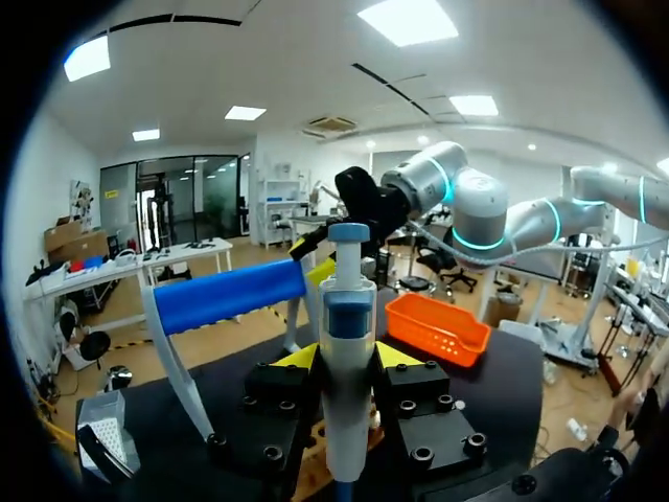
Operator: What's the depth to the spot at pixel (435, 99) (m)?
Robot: It's about 2.27m away.
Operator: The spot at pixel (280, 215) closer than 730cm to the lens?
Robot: yep
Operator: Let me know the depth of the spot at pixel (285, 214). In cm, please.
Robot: 486cm.
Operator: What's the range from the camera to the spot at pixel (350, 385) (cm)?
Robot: The camera is 10cm from the spot at pixel (350, 385).
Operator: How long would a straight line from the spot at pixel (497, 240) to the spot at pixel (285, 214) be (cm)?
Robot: roughly 494cm
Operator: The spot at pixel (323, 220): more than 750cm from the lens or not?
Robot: nope
